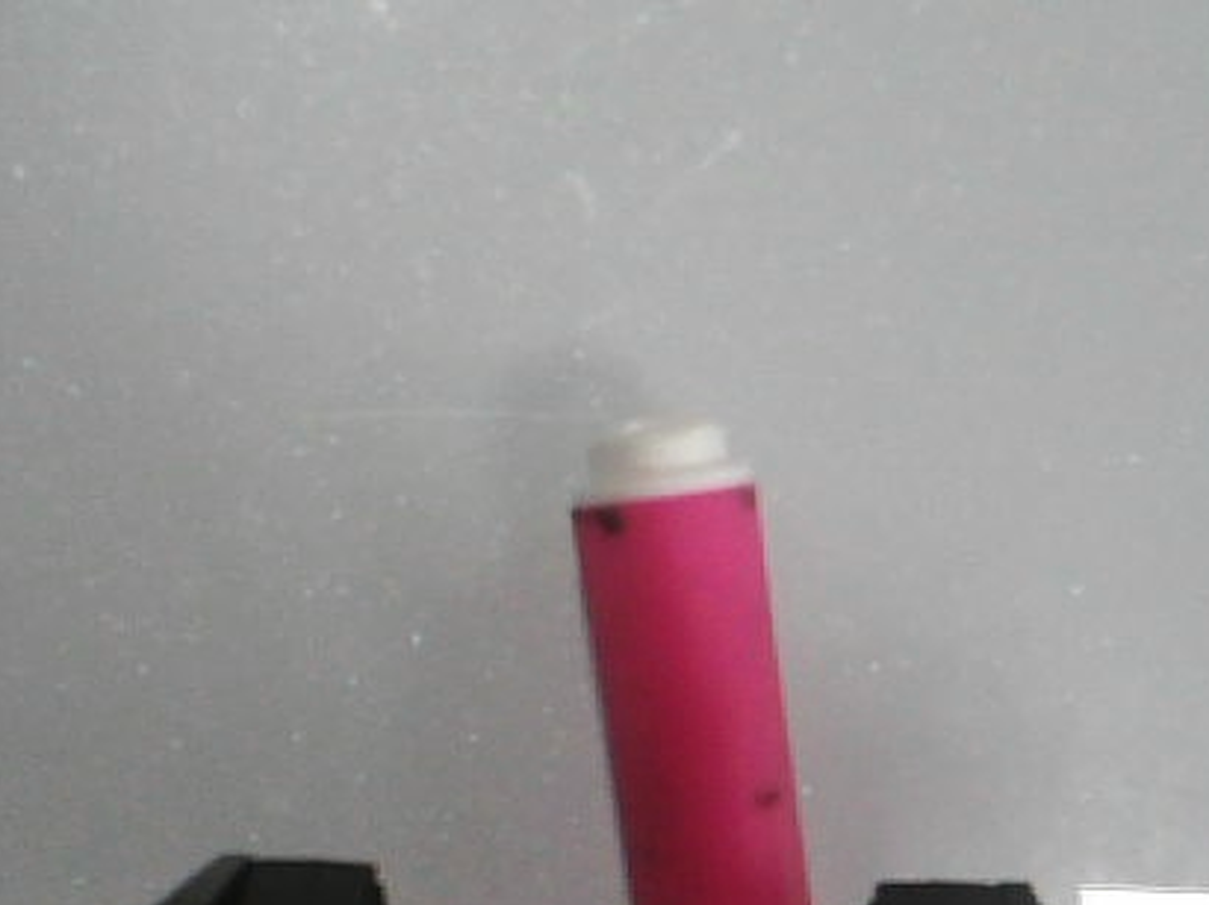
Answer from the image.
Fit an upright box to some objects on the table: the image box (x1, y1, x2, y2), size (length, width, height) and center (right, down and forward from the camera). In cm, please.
1. white plastic piece: [584, 419, 752, 504], [1.3, 0.6, 1.6], [0.5, 0.1, 12.2] cm

